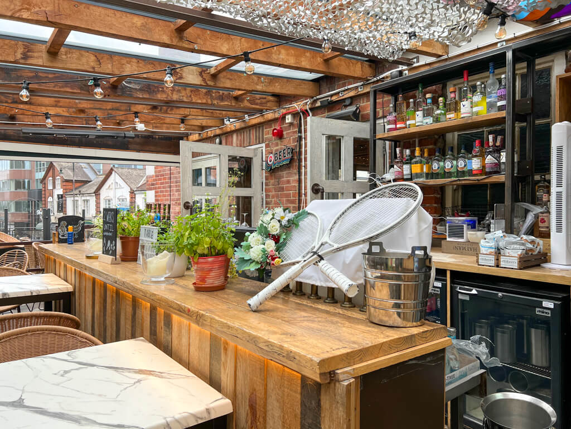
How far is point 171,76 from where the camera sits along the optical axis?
3.00m

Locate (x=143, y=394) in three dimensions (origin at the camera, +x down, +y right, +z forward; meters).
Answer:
(0.42, -0.33, 0.98)

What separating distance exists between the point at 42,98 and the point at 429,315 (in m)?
4.29

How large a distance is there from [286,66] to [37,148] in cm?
449

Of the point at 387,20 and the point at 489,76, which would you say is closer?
the point at 387,20

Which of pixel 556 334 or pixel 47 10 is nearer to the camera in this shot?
pixel 556 334

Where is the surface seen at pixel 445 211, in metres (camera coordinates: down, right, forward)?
(-0.02, 1.15, 3.03)

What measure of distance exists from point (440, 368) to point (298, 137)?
11.6 ft

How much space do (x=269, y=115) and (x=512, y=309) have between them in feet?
10.9

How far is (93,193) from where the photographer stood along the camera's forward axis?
29.3ft

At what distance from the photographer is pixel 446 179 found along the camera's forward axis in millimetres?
2732

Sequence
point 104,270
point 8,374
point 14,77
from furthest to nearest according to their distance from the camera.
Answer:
1. point 14,77
2. point 104,270
3. point 8,374

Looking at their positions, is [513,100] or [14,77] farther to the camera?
[14,77]

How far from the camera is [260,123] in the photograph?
492 centimetres

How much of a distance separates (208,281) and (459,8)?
1707 millimetres

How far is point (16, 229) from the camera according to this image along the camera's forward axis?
7527 mm

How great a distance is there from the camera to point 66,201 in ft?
27.5

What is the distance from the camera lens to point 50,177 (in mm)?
8078

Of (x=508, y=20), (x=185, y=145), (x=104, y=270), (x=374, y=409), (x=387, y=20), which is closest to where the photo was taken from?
(x=374, y=409)

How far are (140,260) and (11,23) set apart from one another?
8.00ft

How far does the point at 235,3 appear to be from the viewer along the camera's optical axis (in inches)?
71.1

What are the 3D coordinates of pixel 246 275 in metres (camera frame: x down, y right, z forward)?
(0.26, -0.16, 1.78)

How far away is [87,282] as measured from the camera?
2.18 m
